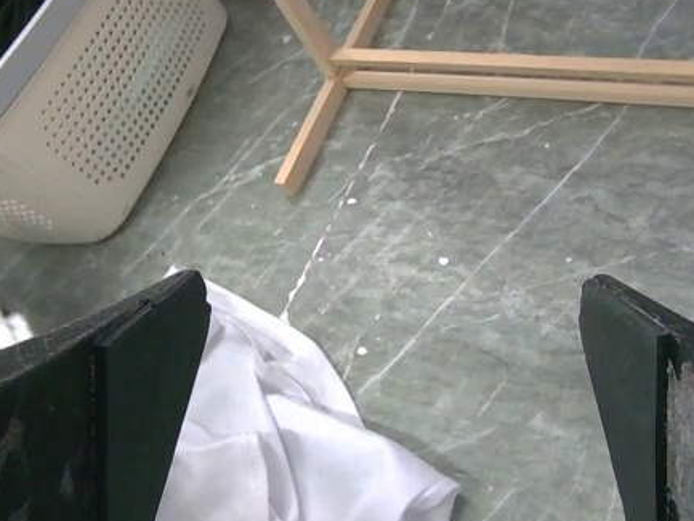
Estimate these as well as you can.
Could you estimate how far the point at (246, 484) is from the camera?

About 18 in

what depth is the point at (188, 77) at

About 28 in

I'm trying to tell which is farther from the camera, the point at (79, 37) or the point at (462, 417).

The point at (79, 37)

How far does the point at (106, 58) lie from the point of view of this shot?

About 24 in

Who is nearer to the camera, the point at (205, 268) or the point at (574, 141)?

The point at (574, 141)

Next, the distance between the point at (574, 141) and the point at (79, 37).

About 18 in

